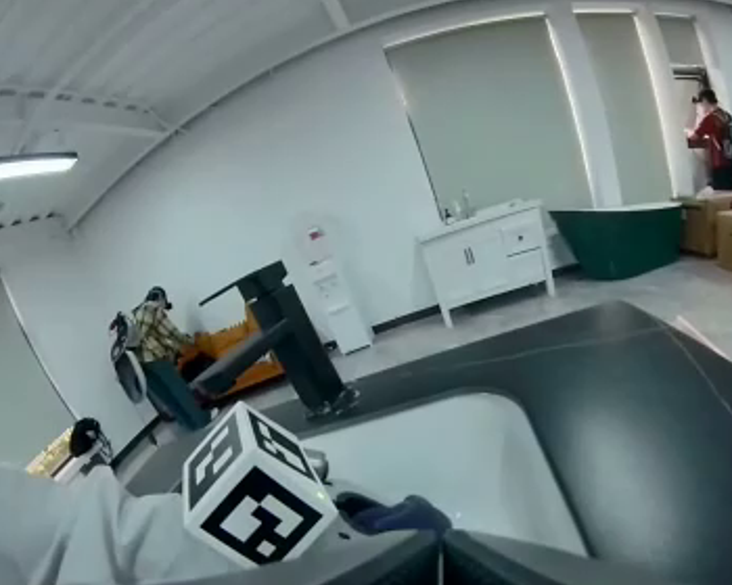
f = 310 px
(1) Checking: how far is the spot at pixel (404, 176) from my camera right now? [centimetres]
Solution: Around 285.7 cm.
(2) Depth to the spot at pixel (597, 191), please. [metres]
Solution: Around 2.621 m.
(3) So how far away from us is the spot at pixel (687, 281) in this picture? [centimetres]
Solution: Around 167.4 cm.
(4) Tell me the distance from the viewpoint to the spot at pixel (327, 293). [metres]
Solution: Around 2.904 m.
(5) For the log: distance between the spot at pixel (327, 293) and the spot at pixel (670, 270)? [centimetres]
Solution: Around 298.6 cm.
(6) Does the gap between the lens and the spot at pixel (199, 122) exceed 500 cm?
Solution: No.
